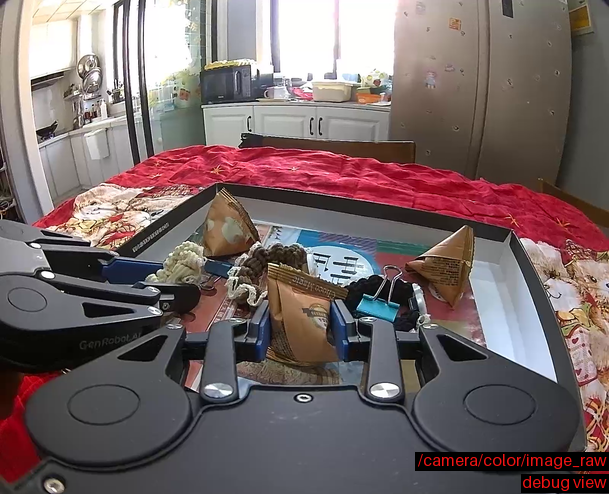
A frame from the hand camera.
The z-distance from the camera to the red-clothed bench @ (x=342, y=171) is 0.451 m.
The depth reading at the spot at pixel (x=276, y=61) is 1.971 m.
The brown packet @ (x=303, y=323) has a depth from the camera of 0.121 m.
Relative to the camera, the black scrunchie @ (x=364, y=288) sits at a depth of 0.190 m.
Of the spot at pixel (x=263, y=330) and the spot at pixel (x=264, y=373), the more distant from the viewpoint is the spot at pixel (x=264, y=373).
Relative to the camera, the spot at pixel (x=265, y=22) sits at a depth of 1.779 m.
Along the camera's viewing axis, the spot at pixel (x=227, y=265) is 0.216 m out.
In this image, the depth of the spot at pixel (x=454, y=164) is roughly 1.151 m.
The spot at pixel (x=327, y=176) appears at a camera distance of 0.415 m.
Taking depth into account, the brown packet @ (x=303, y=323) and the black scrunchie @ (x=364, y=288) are 0.081 m apart.
